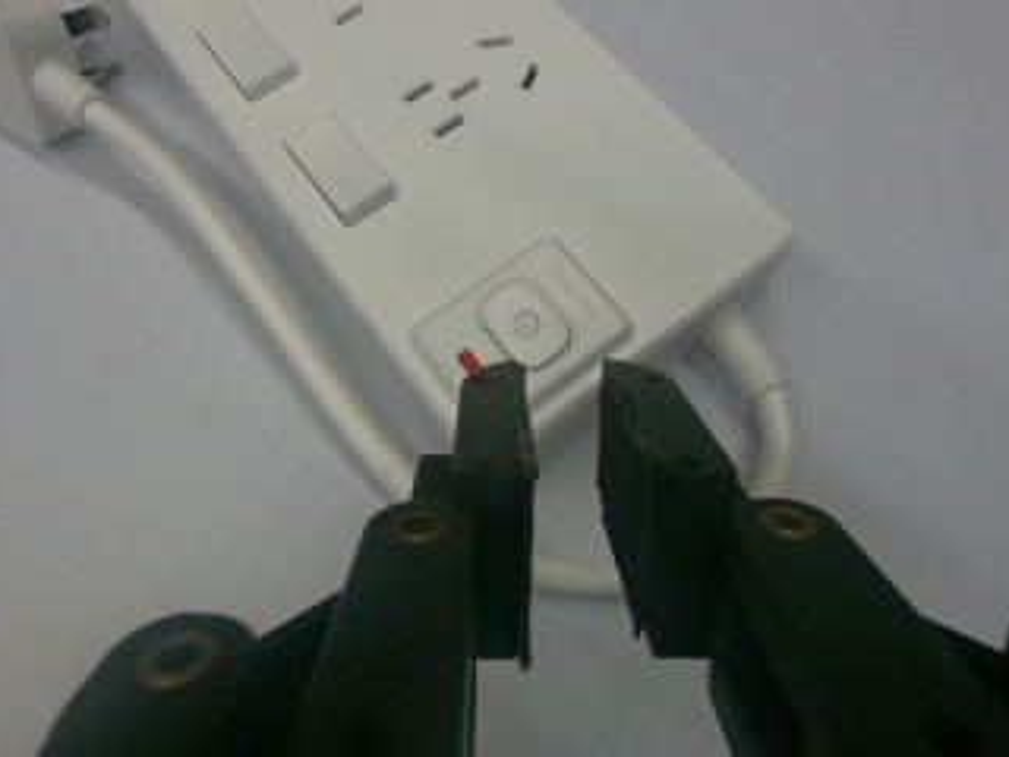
Question: Does the power button stretch wider than 4.4 centimetres?
Answer: nope

Question: Please tell me whether the power button or the switch @ (253, 58) is farther from the camera.
Answer: the switch

